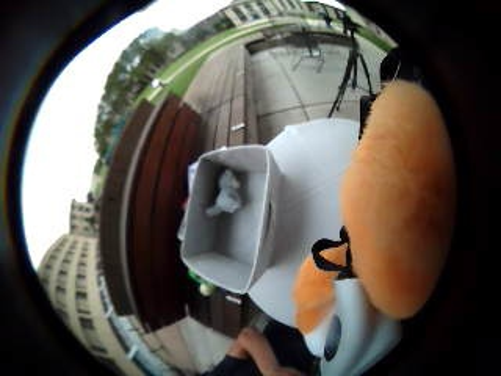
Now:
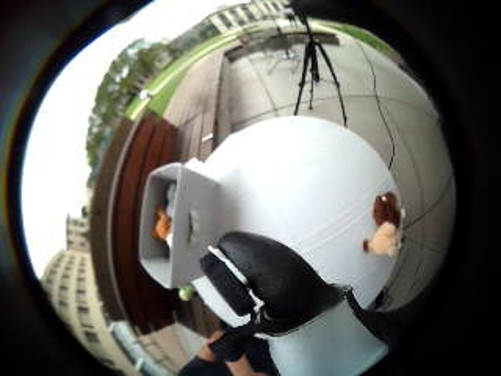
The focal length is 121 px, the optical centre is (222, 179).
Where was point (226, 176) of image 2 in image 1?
[289, 167]
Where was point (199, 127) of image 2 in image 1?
[227, 115]
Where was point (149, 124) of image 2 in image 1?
[172, 108]
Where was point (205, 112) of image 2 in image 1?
[233, 100]
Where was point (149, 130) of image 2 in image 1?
[172, 115]
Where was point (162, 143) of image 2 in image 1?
[184, 129]
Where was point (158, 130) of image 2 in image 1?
[182, 116]
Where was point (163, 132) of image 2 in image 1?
[186, 118]
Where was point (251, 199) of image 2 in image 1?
[318, 192]
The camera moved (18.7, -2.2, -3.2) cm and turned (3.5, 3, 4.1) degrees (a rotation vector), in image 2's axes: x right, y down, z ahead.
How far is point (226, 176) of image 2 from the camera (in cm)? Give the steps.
Same point in image 1: (289, 167)
Lens distortion: too large to triangulate
Depth by eye ≈ 41.6 cm
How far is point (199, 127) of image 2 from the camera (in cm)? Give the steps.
Same point in image 1: (227, 115)
Lens distortion: too large to triangulate
Depth by eye ≈ 125.6 cm
